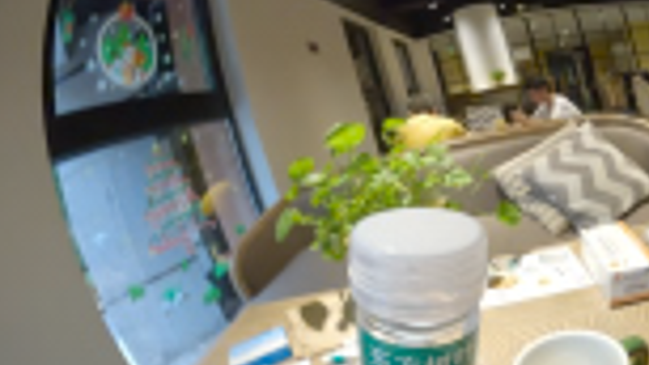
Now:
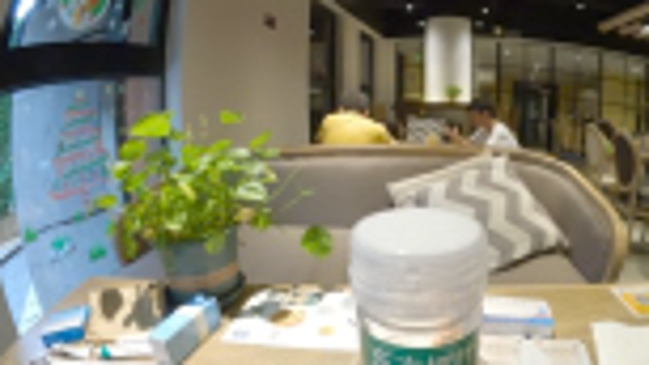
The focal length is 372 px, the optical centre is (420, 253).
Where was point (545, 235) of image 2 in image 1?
[642, 185]
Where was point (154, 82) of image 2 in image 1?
[225, 125]
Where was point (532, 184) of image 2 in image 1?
[618, 143]
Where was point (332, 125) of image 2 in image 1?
[410, 129]
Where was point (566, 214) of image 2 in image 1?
out of view
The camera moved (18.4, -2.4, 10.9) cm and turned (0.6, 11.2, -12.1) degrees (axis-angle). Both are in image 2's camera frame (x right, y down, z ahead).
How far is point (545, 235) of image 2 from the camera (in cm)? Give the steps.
Same point in image 1: (642, 185)
Lens distortion: too large to triangulate
Estimated depth ≈ 118.2 cm
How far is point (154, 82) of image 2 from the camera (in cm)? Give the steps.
Same point in image 1: (225, 125)
Lens distortion: too large to triangulate
Estimated depth ≈ 131.7 cm
